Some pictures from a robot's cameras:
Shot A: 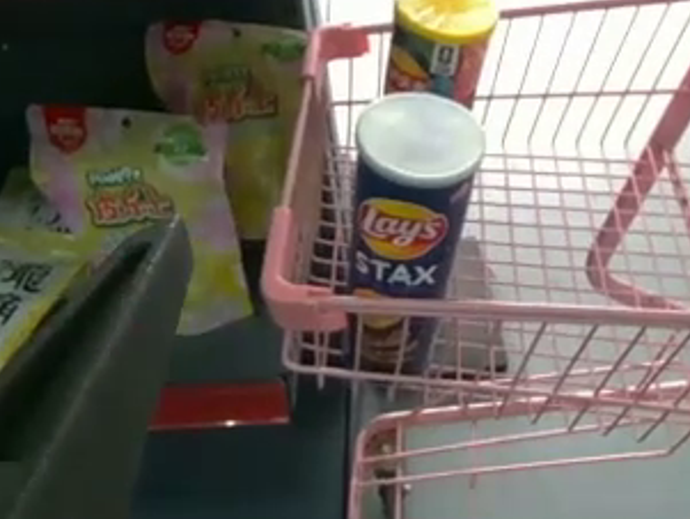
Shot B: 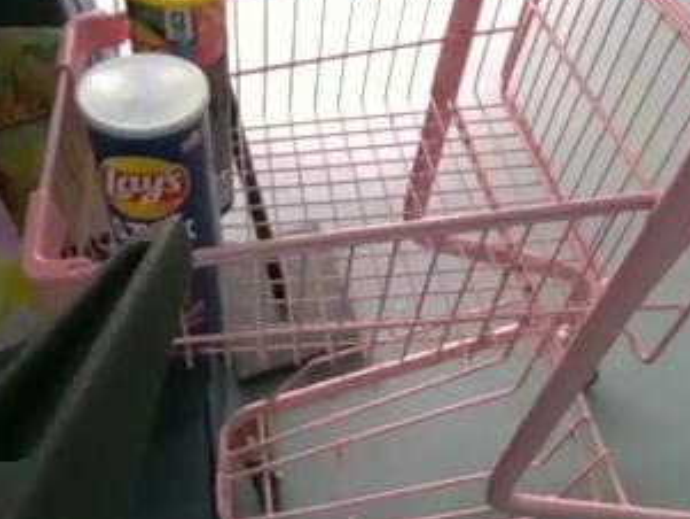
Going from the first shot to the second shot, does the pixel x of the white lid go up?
no

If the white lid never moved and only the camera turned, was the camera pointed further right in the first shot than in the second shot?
no

